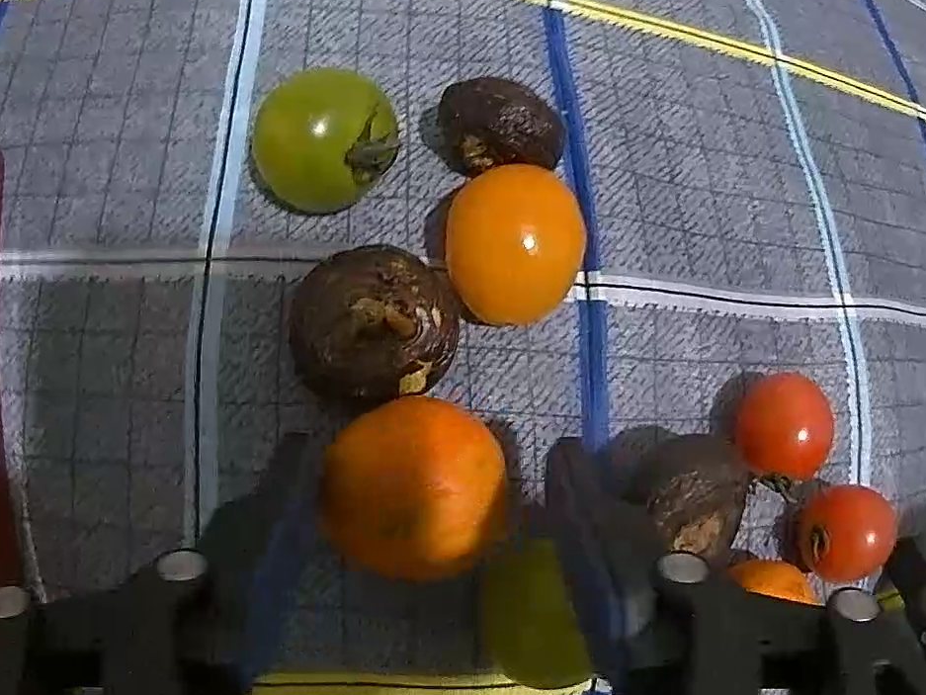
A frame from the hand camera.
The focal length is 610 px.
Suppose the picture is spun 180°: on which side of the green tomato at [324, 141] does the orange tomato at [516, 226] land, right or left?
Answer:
left
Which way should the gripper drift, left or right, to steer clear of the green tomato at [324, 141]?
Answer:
right
